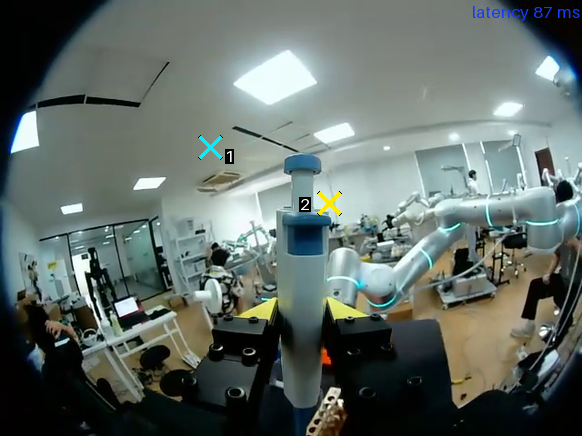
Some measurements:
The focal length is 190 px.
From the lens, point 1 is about 246 cm away.
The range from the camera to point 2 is 541 cm.
